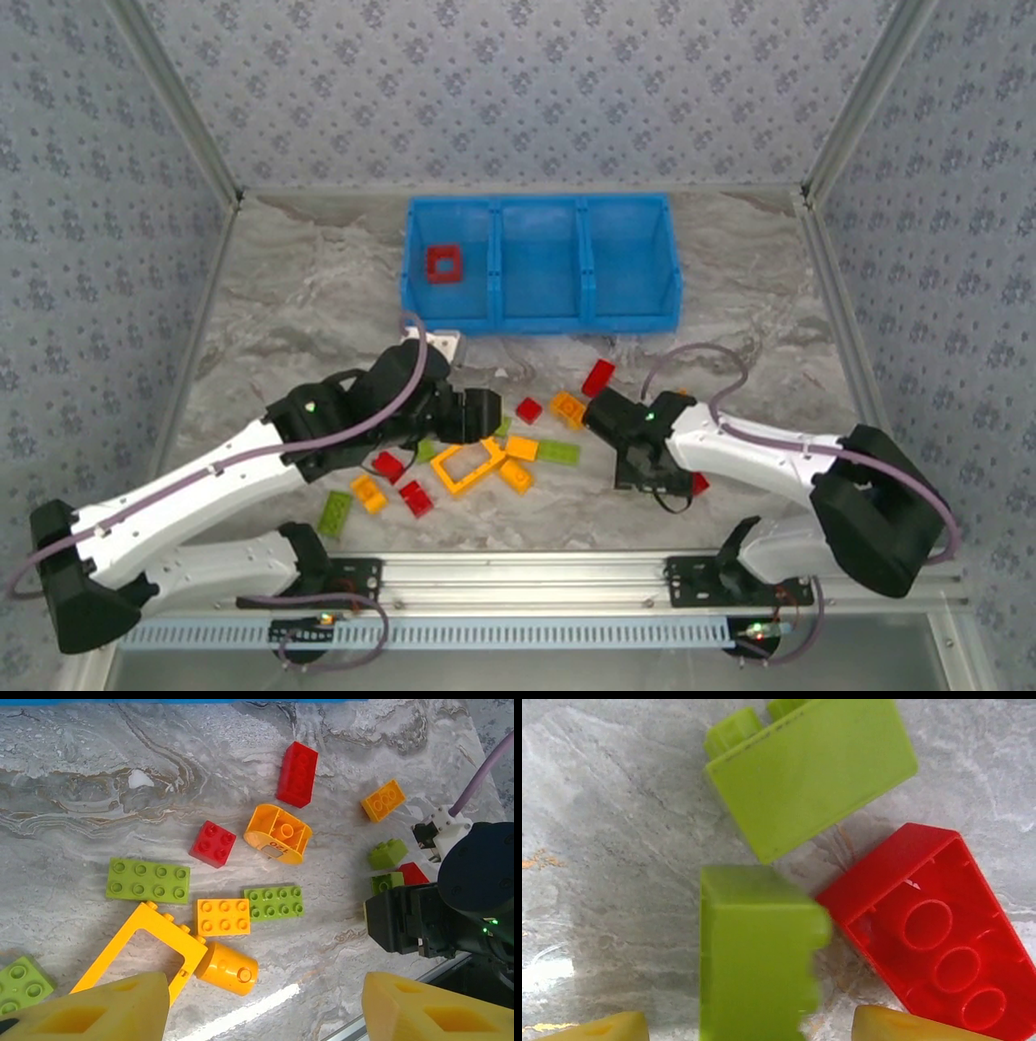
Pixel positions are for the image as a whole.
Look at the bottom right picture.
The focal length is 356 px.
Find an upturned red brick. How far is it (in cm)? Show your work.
Position in the image: (927, 936)
Edge pixels: (893, 991), (999, 904)
Apparent size = √((999 - 893)² + (991 - 904)²) = 137 px
True size ≈ 3.2 cm
Depth = focal length · true size / apparent size = 356 · 3.2 / 137 = 8.3 cm
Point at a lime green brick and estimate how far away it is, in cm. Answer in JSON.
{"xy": [755, 972], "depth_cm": 6.4}
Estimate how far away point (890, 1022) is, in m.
0.079
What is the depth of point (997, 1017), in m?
0.089
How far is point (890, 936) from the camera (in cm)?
8.4
